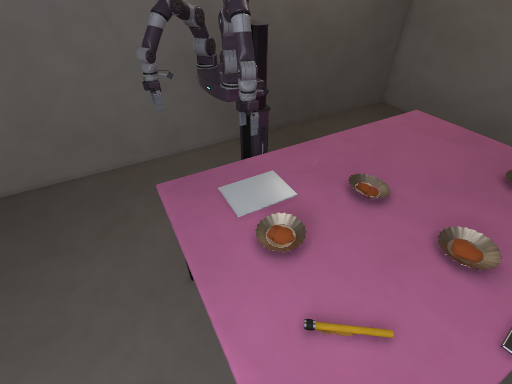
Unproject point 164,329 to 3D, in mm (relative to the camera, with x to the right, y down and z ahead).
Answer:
(-504, 757, 1477)

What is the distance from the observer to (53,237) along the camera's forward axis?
1.99 metres

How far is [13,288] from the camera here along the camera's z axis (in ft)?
5.48

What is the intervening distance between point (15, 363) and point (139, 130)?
75.60 inches

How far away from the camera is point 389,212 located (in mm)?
1128

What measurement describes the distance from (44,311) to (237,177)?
4.559ft

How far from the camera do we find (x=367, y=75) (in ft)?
11.95

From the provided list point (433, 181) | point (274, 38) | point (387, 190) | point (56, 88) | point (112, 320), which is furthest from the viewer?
point (274, 38)

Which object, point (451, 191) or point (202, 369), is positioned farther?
point (202, 369)

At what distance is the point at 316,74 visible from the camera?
3.23 metres

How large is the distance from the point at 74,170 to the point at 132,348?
184.2 centimetres

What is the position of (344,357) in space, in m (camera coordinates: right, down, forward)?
(0.232, 0.434, 0.703)

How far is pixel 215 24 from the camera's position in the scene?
2396 mm

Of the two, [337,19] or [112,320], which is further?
[337,19]

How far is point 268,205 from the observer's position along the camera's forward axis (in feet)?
3.78

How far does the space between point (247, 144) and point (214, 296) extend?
1.15 metres

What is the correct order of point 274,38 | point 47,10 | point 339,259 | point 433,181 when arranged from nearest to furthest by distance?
point 339,259 → point 433,181 → point 47,10 → point 274,38

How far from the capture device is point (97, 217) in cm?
215.4

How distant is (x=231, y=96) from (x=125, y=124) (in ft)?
5.33

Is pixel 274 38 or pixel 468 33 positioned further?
pixel 468 33

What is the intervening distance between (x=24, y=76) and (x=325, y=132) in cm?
288.5

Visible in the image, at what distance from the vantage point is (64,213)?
2.19 m

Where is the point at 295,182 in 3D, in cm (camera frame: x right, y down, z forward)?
(19.0, -4.6, 129.0)
